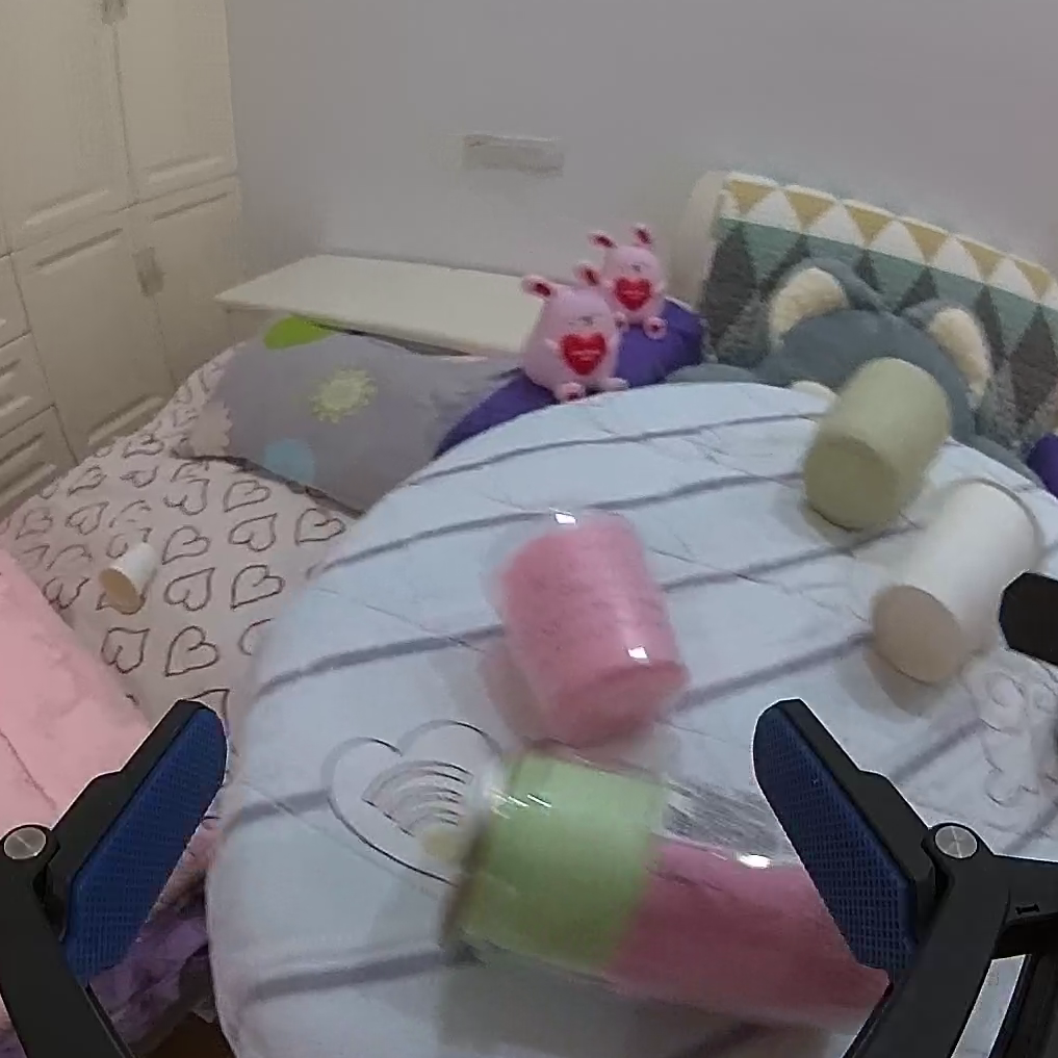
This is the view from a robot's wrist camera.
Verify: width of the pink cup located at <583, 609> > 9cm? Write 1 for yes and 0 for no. 0
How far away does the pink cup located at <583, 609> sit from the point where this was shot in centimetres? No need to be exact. 22
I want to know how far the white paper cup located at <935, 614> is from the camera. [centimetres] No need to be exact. 22
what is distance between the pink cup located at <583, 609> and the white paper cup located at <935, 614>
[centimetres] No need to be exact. 15
